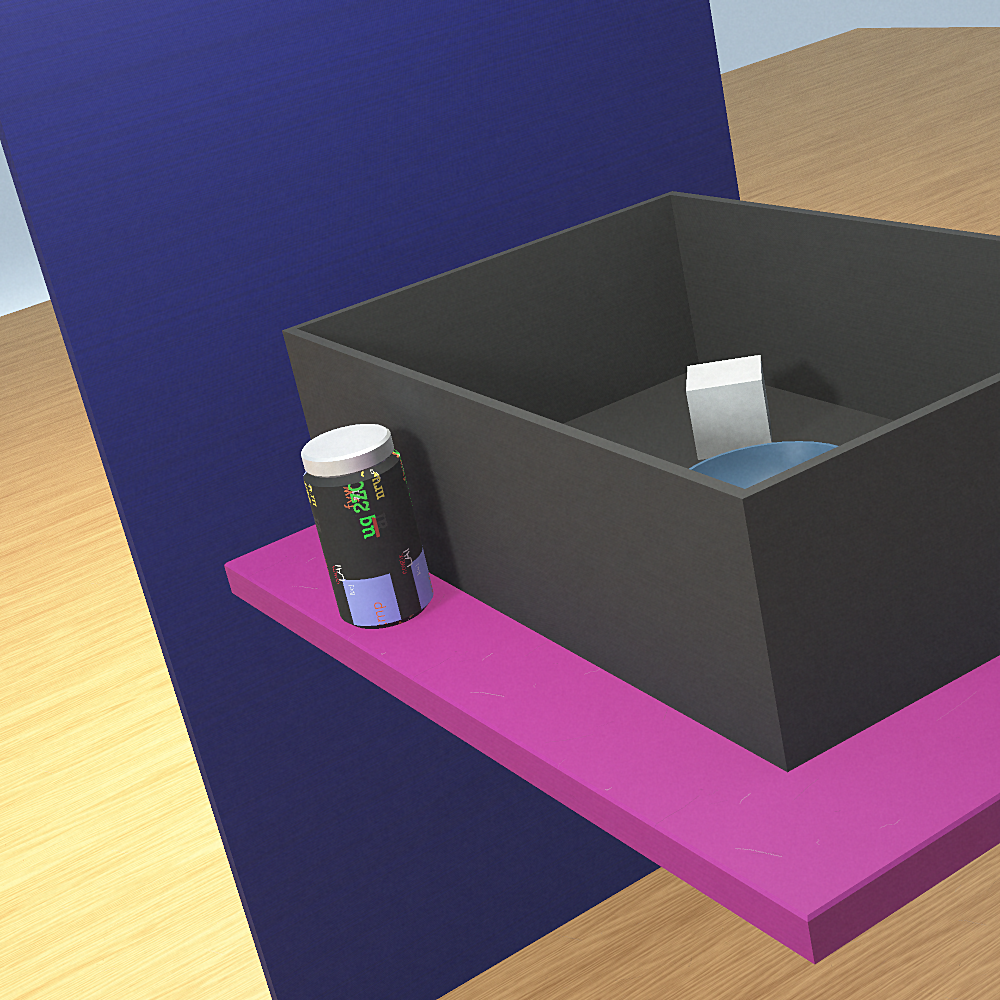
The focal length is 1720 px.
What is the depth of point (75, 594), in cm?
322.2
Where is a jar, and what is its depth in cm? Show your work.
Location: (366, 526)
Opposite edges: (342, 428), (391, 626)
Apparent size = √((391 − 342)² + (626 − 428)²) = 204 px
Actual size ≈ 14.7 cm
Distance = focal length × actual size ÷ apparent size = 1720 × 14.7 ÷ 204 = 123.9 cm
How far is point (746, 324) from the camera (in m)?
1.531
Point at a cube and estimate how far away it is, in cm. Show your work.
Location: (728, 405)
Opposite edges: (690, 413), (767, 401)
Apparent size = √((767 − 690)² + (413 − 401)²) = 78 px
Actual size ≈ 6.2 cm
Distance = focal length × actual size ÷ apparent size = 1720 × 6.2 ÷ 78 = 136.7 cm
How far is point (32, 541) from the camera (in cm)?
353.2
